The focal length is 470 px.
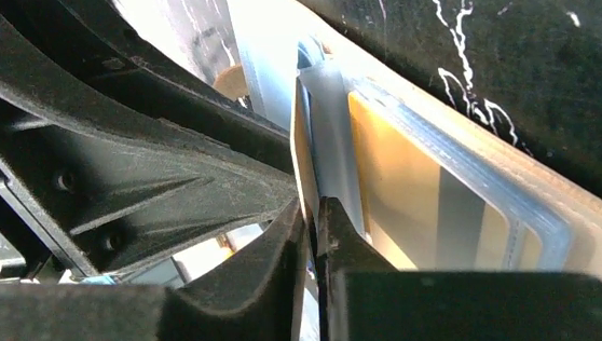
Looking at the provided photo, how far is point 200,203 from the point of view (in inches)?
6.60

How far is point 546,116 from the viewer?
7.9cm

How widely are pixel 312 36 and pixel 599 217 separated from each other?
88 millimetres

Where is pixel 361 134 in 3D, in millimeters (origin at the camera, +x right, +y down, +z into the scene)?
(17, -10, 131)

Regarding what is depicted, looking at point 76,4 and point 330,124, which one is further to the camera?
point 76,4

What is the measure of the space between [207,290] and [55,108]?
3.29 inches

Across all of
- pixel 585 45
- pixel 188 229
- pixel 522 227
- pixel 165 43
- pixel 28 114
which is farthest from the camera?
pixel 165 43

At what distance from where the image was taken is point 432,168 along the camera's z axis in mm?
108

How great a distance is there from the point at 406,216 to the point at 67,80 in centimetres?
10.5

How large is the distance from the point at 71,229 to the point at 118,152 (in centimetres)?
3.1

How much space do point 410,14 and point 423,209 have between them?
0.169 ft

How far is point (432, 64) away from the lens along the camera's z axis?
100 mm

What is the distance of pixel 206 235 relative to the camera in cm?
17.2

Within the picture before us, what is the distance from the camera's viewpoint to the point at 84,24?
0.155 m

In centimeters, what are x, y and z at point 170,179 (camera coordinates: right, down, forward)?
(-4.3, 0.3, 16.0)

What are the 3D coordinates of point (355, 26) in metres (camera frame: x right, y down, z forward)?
(0.014, -0.037, 0.119)

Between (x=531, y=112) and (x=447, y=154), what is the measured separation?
0.81 inches

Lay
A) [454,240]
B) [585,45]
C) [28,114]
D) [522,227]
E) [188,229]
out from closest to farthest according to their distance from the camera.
[585,45] < [522,227] < [454,240] < [28,114] < [188,229]

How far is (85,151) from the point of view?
0.154 m

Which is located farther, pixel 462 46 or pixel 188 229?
pixel 188 229

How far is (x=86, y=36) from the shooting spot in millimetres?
157

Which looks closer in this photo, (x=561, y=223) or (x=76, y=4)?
(x=561, y=223)

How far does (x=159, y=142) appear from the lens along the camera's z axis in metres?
0.144
